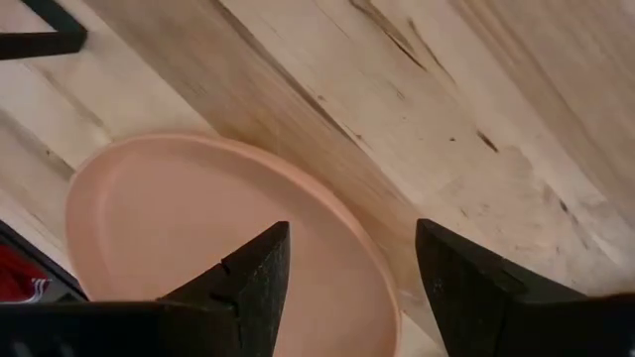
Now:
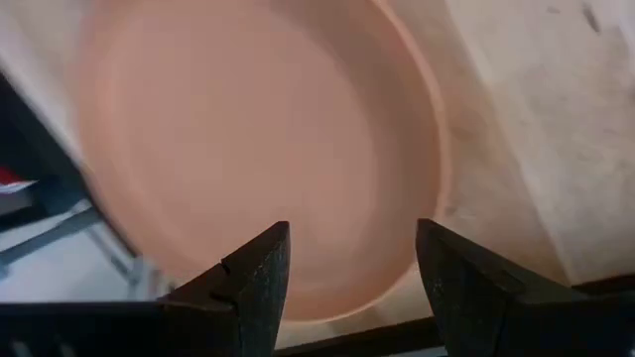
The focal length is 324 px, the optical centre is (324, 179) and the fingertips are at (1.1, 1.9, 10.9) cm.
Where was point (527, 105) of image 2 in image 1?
[455, 211]
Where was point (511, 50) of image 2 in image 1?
[426, 171]
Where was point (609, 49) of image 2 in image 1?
[511, 162]
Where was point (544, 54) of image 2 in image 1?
[455, 170]
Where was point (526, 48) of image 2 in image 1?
[439, 169]
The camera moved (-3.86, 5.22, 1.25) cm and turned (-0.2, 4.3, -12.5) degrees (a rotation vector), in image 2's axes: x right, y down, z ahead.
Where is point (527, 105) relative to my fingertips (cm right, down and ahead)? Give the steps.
In image 1: (455, 211)
Lens distortion: small
Without the rotation = (455, 211) rotated by (0.2, -4.3, 12.5) degrees = (418, 233)
Parallax in y = 233 - 105 = 128 px
Pixels from centre = 233 - 179 = 54 px
Depth = (focal length * move down - pixels from centre * move ahead) / parallax = (324 * 5.22 - 54 * 1.25) / 128 = (1691.28 - 67.5) / 128 = 1623.78 / 128 = 12.7 cm
Right of the camera = (x - centre x) * depth / focal length = (527 - 324) * 12.7 / 324 = 8.0 cm
Down from the camera = (y - centre y) * depth / focal length = (105 - 179) * 12.7 / 324 = -2.9 cm
Offset = (right, down, depth) - fingertips = (8.0, -2.9, 12.7) - (1.1, 1.9, 10.9) = (6.9, -4.8, 1.8) cm
Between the fingers? no
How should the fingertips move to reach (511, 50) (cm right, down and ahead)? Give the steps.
In image 1: (426, 171)
Lens distortion: small
Without the rotation = (426, 171) rotated by (0.2, -4.3, 12.5) degrees = (399, 189)
Parallax in y = 189 - 50 = 139 px
Pixels from centre = 189 - 179 = 10 px
Depth = (focal length * move down - pixels from centre * move ahead) / parallax = (324 * 5.22 - 10 * 1.25) / 139 = (1691.28 - 12.5) / 139 = 1678.78 / 139 = 12.1 cm
Right of the camera = (x - centre x) * depth / focal length = (511 - 324) * 12.1 / 324 = 7.0 cm
Down from the camera = (y - centre y) * depth / focal length = (50 - 179) * 12.1 / 324 = -4.8 cm
Offset = (right, down, depth) - fingertips = (7.0, -4.8, 12.1) - (1.1, 1.9, 10.9) = (5.9, -6.7, 1.2) cm
Between the fingers? no
